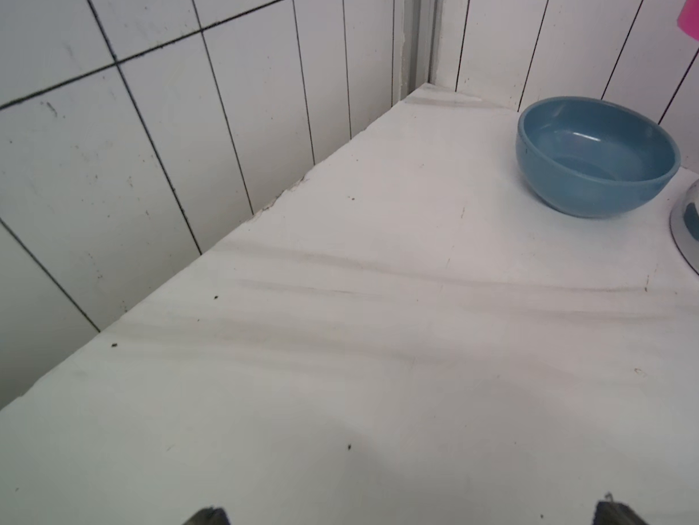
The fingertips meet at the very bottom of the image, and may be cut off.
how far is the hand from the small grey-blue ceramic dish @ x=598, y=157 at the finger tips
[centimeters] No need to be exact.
36 cm
